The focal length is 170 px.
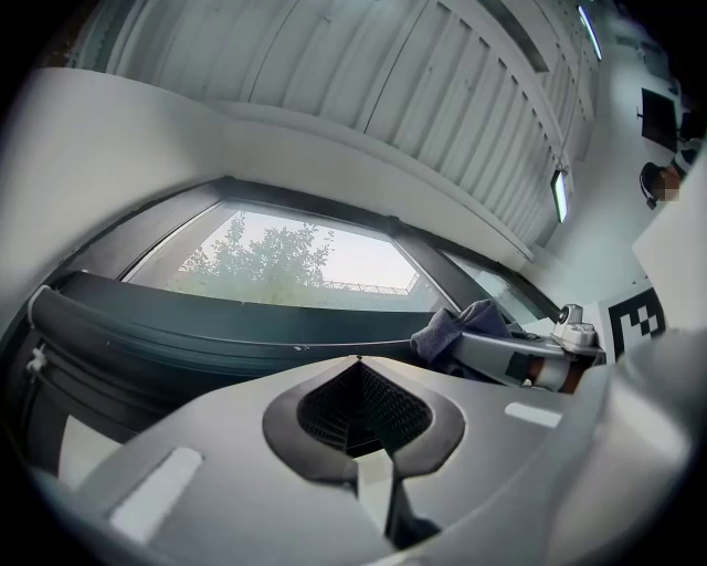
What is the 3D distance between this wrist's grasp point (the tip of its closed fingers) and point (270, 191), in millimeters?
884

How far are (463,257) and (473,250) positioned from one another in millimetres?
221

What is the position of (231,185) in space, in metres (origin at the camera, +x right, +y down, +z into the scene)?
(-0.592, -0.449, 0.623)

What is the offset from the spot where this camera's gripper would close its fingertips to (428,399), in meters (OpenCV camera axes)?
(0.023, -0.002, -0.052)

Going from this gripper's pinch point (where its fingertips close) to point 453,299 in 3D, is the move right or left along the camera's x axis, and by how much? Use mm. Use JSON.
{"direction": "right", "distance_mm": 327}

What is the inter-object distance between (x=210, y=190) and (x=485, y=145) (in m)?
1.965

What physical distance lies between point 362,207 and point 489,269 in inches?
63.63

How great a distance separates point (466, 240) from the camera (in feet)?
4.312

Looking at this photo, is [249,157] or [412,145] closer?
[249,157]

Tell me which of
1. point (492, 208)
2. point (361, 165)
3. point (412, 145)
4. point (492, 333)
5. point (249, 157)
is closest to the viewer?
point (492, 333)

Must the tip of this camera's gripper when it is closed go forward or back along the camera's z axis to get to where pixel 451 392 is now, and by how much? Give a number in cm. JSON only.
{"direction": "back", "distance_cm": 4.9}

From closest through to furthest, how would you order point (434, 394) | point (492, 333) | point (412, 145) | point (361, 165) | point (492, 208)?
point (434, 394), point (492, 333), point (361, 165), point (412, 145), point (492, 208)

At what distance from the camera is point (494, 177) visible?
1216 mm

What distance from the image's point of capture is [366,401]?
3.72 inches

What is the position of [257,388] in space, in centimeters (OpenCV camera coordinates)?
(-4.6, 5.2, 6.4)

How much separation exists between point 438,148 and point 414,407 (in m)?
1.527

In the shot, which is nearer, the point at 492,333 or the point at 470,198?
the point at 492,333

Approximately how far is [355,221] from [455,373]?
34.09 inches

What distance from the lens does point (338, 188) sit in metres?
0.815

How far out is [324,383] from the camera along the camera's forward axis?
0.074m

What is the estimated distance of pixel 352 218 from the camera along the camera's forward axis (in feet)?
2.891

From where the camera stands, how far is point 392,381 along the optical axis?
2.96 inches

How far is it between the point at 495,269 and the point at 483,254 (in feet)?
1.106

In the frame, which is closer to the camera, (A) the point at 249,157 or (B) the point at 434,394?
(B) the point at 434,394

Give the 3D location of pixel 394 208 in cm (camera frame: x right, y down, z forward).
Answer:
(24.0, -43.7, 96.7)

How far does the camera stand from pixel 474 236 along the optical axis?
131.7 centimetres

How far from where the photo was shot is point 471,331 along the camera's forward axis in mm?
122
